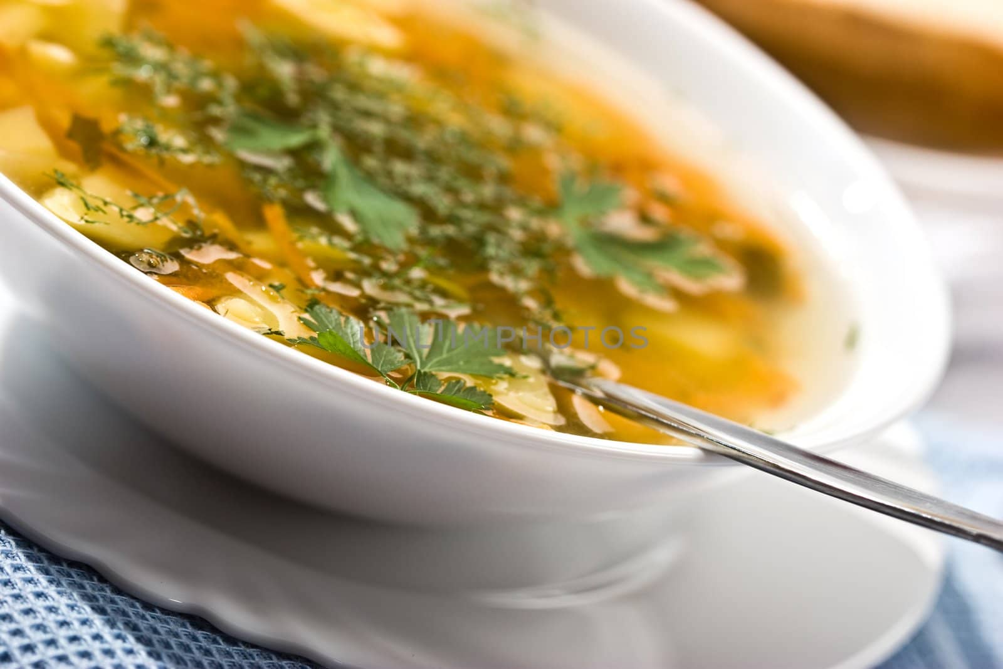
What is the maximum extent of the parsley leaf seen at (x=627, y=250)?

4.1 centimeters.

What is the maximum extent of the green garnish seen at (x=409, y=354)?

3.9 centimeters.

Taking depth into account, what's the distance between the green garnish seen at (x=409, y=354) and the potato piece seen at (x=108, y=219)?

6.1 centimeters.

